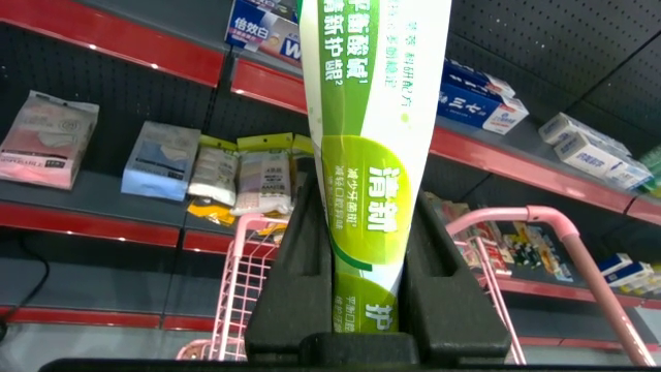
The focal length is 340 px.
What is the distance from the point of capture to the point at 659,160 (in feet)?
2.387

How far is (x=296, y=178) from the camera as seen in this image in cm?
78.8

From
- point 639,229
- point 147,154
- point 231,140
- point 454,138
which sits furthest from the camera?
point 639,229

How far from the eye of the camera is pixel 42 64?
0.722 metres

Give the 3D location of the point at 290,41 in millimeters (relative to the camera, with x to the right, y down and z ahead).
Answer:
(-42, -179, 414)

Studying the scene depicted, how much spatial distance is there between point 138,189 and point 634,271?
160.4 centimetres

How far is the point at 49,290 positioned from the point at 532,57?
1322 millimetres

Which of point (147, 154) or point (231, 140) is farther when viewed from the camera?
point (231, 140)

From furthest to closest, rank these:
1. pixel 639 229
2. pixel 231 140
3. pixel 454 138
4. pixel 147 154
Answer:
1. pixel 639 229
2. pixel 231 140
3. pixel 147 154
4. pixel 454 138

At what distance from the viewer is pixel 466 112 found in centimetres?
55.5

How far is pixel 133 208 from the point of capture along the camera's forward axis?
677 millimetres

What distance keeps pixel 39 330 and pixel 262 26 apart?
1.009m

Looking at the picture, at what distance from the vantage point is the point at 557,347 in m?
1.643

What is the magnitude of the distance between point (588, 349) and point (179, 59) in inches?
88.58

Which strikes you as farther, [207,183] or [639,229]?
[639,229]

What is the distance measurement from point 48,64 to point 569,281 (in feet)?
5.303

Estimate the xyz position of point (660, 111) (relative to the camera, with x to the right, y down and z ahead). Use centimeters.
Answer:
(95.3, -22.2, 96.6)

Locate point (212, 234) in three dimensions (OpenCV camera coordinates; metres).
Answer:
(-0.235, 0.095, 0.714)

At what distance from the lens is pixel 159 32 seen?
1.222 ft

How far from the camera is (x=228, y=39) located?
409 mm

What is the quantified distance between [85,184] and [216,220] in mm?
255

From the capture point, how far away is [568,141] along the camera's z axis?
26.44 inches

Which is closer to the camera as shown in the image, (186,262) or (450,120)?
(450,120)
